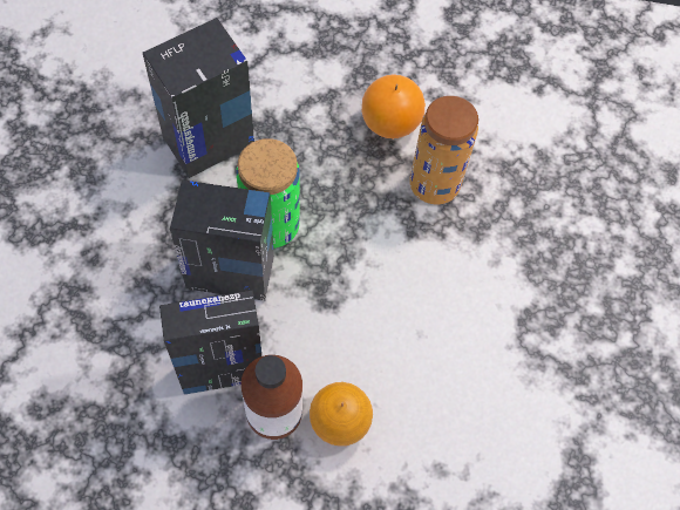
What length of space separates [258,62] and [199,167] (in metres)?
0.183

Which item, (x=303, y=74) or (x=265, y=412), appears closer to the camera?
(x=265, y=412)

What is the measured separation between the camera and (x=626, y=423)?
1.061 m

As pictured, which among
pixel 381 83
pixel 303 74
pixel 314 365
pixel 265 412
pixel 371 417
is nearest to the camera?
pixel 265 412

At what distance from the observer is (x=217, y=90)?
3.453 ft

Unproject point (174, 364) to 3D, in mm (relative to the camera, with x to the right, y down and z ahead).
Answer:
(-170, 111, 957)

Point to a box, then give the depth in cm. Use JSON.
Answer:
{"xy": [202, 96], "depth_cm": 104.5}

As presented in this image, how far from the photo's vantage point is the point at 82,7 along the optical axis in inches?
50.46

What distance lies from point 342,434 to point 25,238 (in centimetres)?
45.9

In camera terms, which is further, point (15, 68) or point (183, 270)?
point (15, 68)

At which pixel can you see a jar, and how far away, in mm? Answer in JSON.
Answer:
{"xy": [276, 178], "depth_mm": 1010}

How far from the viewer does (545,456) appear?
41.01 inches

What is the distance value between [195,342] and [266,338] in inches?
7.13

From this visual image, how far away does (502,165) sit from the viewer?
1.198m

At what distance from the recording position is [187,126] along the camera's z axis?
3.527 feet

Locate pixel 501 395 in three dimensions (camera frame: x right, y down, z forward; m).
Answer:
(0.181, 0.158, 1.069)

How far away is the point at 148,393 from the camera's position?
1053 mm

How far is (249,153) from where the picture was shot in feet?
3.355

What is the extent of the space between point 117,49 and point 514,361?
0.658 m

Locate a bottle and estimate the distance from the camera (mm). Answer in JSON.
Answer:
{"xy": [272, 396], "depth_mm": 932}
